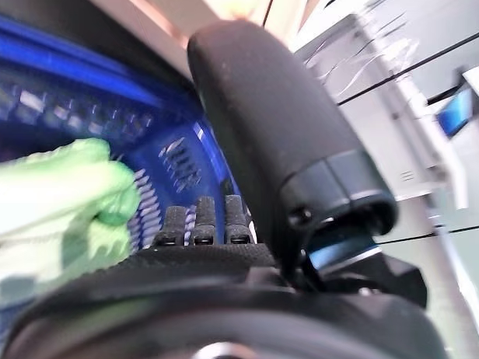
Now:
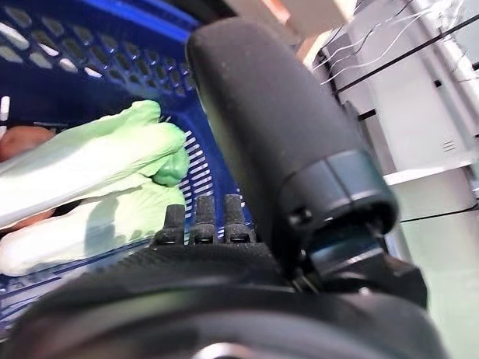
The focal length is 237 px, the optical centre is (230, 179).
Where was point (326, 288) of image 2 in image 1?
on the gripper
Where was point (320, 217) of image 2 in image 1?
on the gripper
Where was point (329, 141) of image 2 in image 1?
on the gripper
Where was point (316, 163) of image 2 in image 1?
on the gripper
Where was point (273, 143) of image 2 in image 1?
on the gripper
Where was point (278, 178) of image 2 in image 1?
on the gripper
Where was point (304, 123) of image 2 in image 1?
on the gripper
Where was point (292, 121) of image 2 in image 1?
on the gripper
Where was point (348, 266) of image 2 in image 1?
on the gripper
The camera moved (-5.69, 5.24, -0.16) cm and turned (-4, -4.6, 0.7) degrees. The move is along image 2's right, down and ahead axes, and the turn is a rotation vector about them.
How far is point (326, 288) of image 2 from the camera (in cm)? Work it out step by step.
In image 1: it moves with the camera, so can't triangulate
Depth ≈ 5.5 cm
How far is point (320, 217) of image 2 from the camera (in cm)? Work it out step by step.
In image 1: it moves with the camera, so can't triangulate
Depth ≈ 5.1 cm
